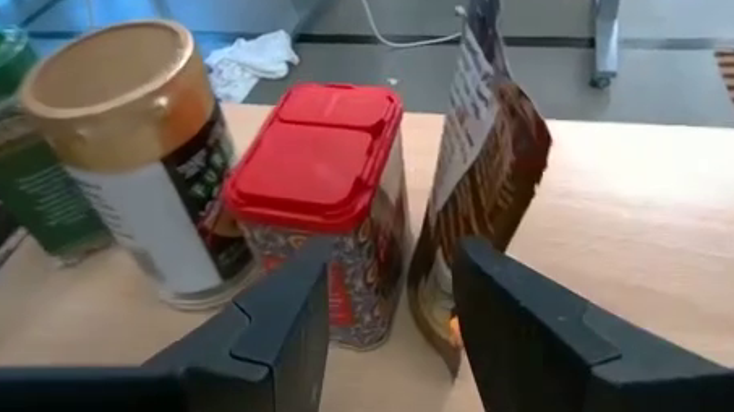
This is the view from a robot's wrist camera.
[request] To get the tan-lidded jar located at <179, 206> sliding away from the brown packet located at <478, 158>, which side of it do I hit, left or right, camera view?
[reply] right
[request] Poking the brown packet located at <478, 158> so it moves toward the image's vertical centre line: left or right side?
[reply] right
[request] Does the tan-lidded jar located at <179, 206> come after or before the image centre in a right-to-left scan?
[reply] after
